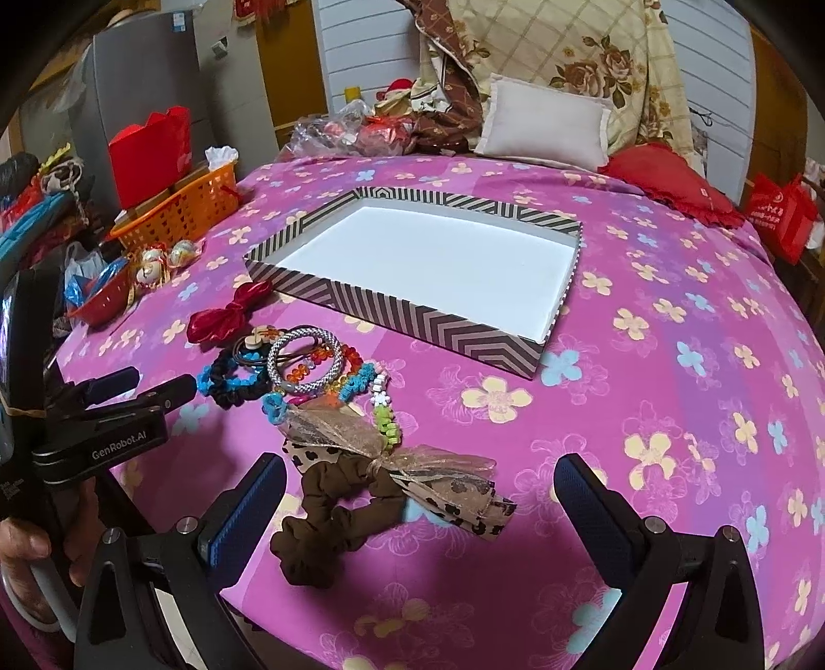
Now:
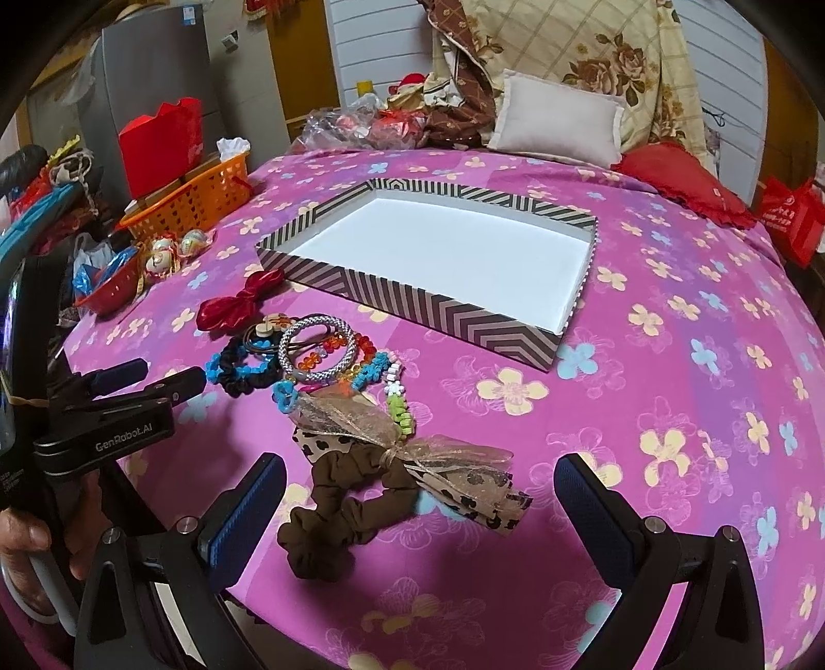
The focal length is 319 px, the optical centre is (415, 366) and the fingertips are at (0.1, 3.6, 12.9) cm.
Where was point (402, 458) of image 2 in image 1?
[388, 468]
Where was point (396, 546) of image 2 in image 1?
[385, 552]
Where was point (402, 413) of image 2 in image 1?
[388, 423]
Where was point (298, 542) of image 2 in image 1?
[291, 550]
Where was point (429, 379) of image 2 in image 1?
[414, 389]
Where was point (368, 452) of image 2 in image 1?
[355, 462]
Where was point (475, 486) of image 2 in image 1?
[458, 494]
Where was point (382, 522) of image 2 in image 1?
[371, 530]
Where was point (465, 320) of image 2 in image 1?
[449, 330]
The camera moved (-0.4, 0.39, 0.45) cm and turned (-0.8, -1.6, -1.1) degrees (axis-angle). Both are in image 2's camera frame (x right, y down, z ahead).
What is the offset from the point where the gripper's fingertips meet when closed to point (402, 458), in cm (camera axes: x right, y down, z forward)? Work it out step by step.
Match in image 1: (388, 468)
Lens distortion: small
Without the rotation = (388, 468) rotated by (0.8, 1.6, 1.1) degrees = (395, 462)
Parallax in x = 395 - 402 = -7 px, too small to triangulate
Depth by eye: about 15.4 cm
Right of the camera: about -0.6 cm
Down from the camera: about 4.6 cm
Offset = (right, down, depth) - fingertips = (-0.6, 4.6, 15.4) - (0.1, 3.6, 12.9) = (-0.7, 1.0, 2.5) cm
Between the fingers? no
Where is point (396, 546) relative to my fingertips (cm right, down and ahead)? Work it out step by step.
Match in image 1: (385, 552)
Lens distortion: too large to triangulate
Depth by eye: about 14.8 cm
Right of the camera: about -1.0 cm
Down from the camera: about 9.4 cm
Offset = (right, down, depth) - fingertips = (-1.0, 9.4, 14.8) - (0.1, 3.6, 12.9) = (-1.1, 5.8, 1.9) cm
Between the fingers? no
